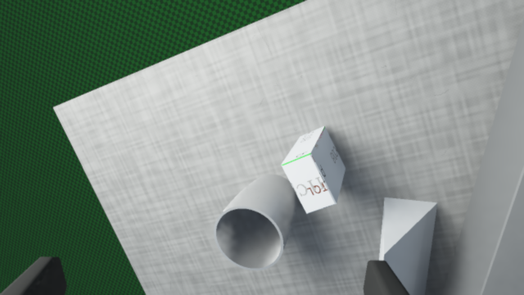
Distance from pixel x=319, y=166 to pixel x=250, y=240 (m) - 0.093 metres
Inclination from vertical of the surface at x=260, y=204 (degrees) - 0 degrees
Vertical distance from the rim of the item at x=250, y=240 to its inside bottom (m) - 0.060 metres
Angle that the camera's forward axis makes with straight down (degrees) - 26 degrees
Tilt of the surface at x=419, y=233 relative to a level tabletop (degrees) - 64 degrees
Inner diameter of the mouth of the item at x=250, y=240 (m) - 0.046 metres
